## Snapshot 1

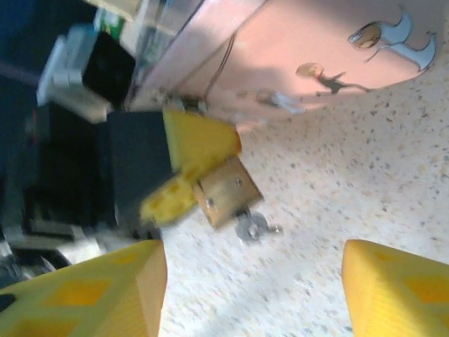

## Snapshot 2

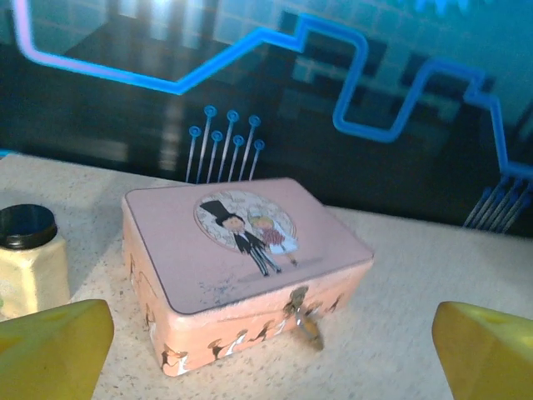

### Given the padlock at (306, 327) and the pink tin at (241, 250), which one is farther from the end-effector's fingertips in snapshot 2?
padlock

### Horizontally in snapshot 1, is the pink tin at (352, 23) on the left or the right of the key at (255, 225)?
right

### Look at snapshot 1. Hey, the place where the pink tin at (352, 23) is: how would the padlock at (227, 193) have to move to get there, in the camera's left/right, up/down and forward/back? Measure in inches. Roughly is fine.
2 right, then 3 up, then 2 back

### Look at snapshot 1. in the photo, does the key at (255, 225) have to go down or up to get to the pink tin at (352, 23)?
up

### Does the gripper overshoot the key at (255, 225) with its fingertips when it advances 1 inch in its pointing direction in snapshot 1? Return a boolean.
False

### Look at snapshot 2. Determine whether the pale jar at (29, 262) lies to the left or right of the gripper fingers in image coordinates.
left

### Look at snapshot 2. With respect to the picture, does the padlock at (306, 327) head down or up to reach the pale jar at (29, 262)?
up

